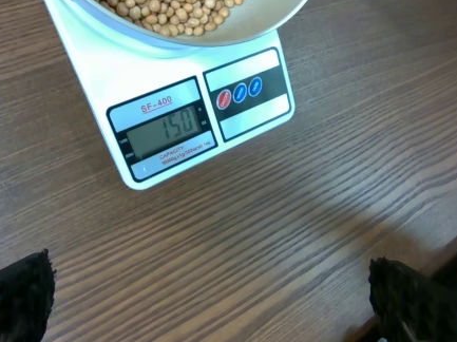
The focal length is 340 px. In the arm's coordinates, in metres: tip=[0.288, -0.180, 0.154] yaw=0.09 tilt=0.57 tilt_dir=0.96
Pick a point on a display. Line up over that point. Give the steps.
Display: at (157, 135)
Spot straight below the gripper: (130, 191)
Gap right in the picture ≈ 0.016 m
Gap up in the picture ≈ 0.041 m
Picture right, in the arm's axes = (cos(yaw), sin(yaw)) = (cos(0.09), sin(0.09)) = (0.996, 0.090)
Picture up, in the arm's axes = (-sin(yaw), cos(yaw)) = (-0.090, 0.996)
Move = gap right × picture right + gap up × picture up = 0.016 × (0.996, 0.090) + 0.041 × (-0.090, 0.996) = (0.012, 0.042) m
Goal = tip + move = (0.288, -0.180) + (0.012, 0.042) = (0.300, -0.138) m
Length of the move = √(0.012² + 0.042²) = 0.044 m
Lined up to begin with (within 0.02 m)? 0.044 ≥ 0.02, so no
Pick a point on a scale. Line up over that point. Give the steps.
Scale: at (185, 100)
Spot straight below the gripper: (130, 191)
Gap right in the picture ≈ 0.035 m
Gap up in the picture ≈ 0.066 m
Picture right, in the arm's axes = (cos(yaw), sin(yaw)) = (cos(0.09), sin(0.09)) = (0.996, 0.090)
Picture up, in the arm's axes = (-sin(yaw), cos(yaw)) = (-0.090, 0.996)
Move = gap right × picture right + gap up × picture up = 0.035 × (0.996, 0.090) + 0.066 × (-0.090, 0.996) = (0.029, 0.069) m
Goal = tip + move = (0.288, -0.180) + (0.029, 0.069) = (0.317, -0.111) m
Length of the move = √(0.029² + 0.069²) = 0.075 m
Lined up to begin with (within 0.02 m)? 0.075 ≥ 0.02, so no
